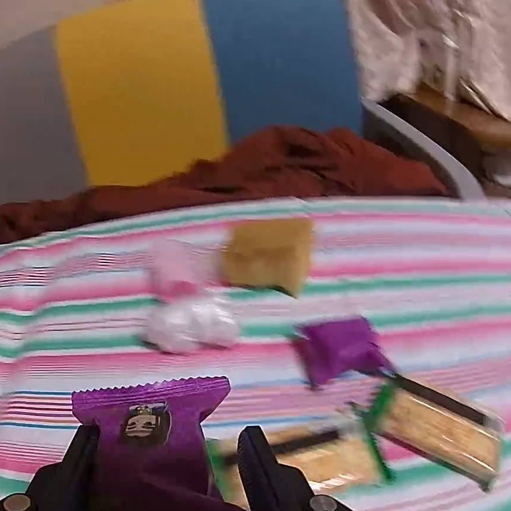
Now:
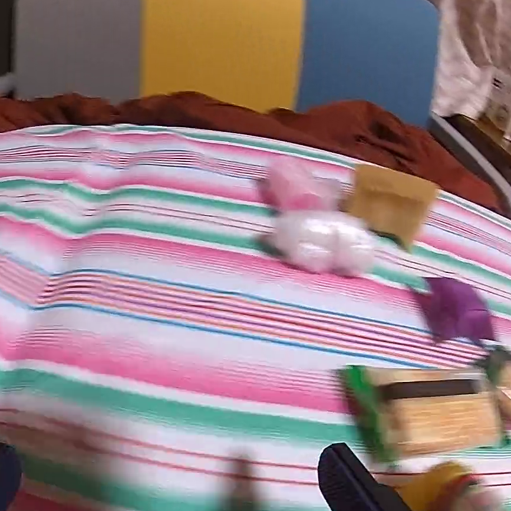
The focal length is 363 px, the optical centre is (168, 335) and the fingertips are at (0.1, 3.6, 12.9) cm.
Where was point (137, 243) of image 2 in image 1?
[52, 361]
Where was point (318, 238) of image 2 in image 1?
[180, 327]
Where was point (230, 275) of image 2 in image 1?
[121, 375]
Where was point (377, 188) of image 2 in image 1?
[242, 250]
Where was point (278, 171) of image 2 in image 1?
[158, 261]
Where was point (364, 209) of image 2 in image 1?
[240, 271]
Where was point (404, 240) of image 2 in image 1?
[287, 287]
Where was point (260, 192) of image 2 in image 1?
[150, 281]
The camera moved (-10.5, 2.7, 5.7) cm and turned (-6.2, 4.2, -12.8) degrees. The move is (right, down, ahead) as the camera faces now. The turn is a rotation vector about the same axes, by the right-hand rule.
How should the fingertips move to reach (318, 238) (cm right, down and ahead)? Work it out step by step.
In image 1: (180, 327)
Lens distortion: too large to triangulate
Depth by eye ≈ 21.5 cm
Right of the camera ≈ 9.7 cm
Down from the camera ≈ -6.3 cm
From the fingertips = (right, down, depth) - fingertips = (9.7, -6.3, 21.5) - (0.1, 3.6, 12.9) = (9.6, -9.9, 8.6) cm
Would the fingertips close on that exact spot? no
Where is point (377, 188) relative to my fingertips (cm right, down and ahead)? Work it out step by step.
In image 1: (242, 250)
Lens distortion: too large to triangulate
Depth by eye ≈ 24.0 cm
Right of the camera ≈ 16.9 cm
Down from the camera ≈ -11.9 cm
From the fingertips = (right, down, depth) - fingertips = (16.9, -11.9, 24.0) - (0.1, 3.6, 12.9) = (16.8, -15.5, 11.1) cm
Would the fingertips close on that exact spot? no
